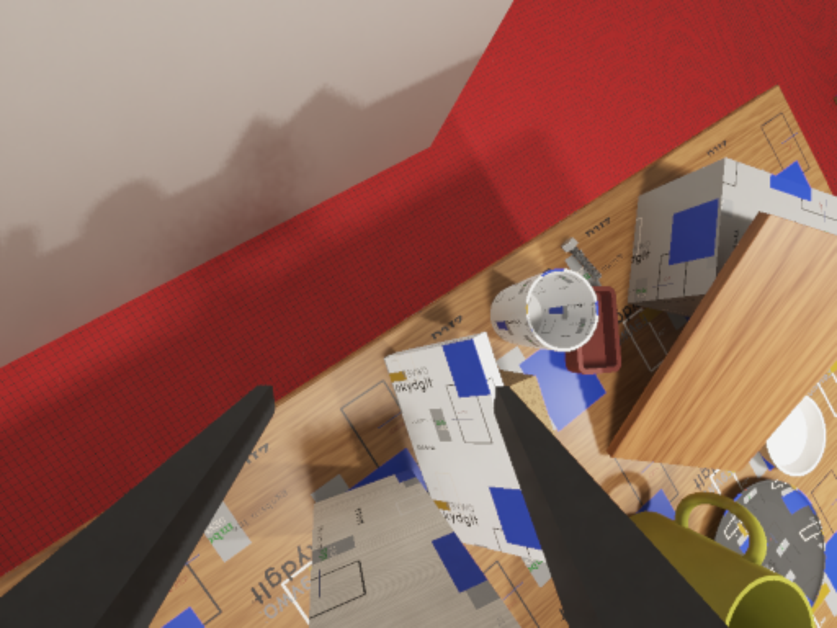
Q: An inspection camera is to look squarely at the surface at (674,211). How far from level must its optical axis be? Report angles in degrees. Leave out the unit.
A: 0
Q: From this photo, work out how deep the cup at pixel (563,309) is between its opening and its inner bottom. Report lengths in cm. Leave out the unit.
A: 6.4
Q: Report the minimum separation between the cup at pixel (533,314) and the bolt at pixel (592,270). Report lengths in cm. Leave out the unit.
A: 4.8
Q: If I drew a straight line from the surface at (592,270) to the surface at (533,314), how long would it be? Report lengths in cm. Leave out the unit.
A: 7.0
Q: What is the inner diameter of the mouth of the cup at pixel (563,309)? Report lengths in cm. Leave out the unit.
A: 5.5
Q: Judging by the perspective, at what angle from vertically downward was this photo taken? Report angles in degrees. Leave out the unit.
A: 15
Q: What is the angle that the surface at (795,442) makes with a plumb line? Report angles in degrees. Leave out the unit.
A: 89
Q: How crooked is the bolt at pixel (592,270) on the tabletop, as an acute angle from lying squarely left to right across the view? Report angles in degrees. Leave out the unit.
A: 44
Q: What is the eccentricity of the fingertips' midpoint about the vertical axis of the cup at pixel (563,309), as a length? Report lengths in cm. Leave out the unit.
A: 14.8
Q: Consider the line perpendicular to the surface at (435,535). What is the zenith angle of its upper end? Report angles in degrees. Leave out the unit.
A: 90
